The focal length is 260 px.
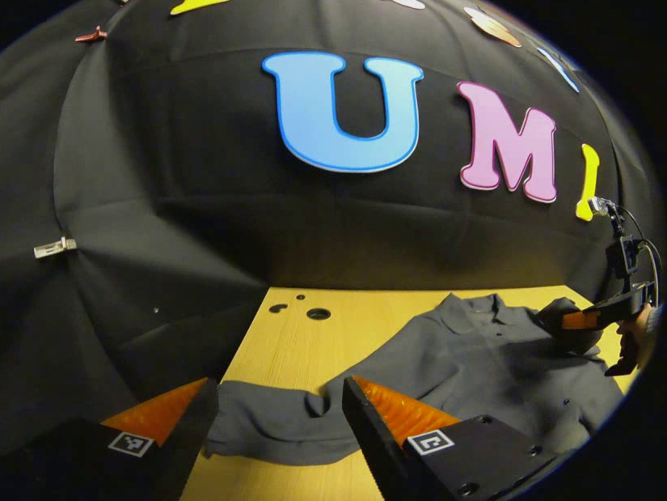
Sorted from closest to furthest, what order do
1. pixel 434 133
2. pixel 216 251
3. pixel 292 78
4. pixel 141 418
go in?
1. pixel 141 418
2. pixel 292 78
3. pixel 434 133
4. pixel 216 251

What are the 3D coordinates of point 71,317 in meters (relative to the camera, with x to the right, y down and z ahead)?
(-0.510, 0.145, 0.297)

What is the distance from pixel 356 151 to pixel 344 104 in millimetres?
114

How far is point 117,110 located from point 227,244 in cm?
46.8

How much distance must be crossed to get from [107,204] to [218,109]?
1.053 feet

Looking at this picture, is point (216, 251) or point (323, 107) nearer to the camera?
point (323, 107)

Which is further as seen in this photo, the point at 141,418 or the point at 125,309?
the point at 125,309

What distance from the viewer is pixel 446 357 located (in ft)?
1.371

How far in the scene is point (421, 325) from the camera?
0.519 m

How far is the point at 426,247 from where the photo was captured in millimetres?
608

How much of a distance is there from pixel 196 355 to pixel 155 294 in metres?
0.216

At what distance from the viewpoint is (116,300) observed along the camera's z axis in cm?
39.6

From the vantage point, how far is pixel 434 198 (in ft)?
1.796

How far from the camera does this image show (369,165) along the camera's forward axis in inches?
19.48

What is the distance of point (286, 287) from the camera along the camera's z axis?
657 millimetres

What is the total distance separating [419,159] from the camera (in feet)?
1.646

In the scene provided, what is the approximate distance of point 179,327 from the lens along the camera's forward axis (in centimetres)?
50.6

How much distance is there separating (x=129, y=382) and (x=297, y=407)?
45.6cm

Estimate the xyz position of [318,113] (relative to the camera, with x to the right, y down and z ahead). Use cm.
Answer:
(-1.3, -29.8, 43.6)

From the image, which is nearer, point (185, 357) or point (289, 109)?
point (289, 109)

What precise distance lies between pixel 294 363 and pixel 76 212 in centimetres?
54.6

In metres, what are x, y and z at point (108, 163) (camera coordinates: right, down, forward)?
(-0.452, -0.226, 0.362)

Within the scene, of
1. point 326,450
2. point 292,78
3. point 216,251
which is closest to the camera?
point 326,450
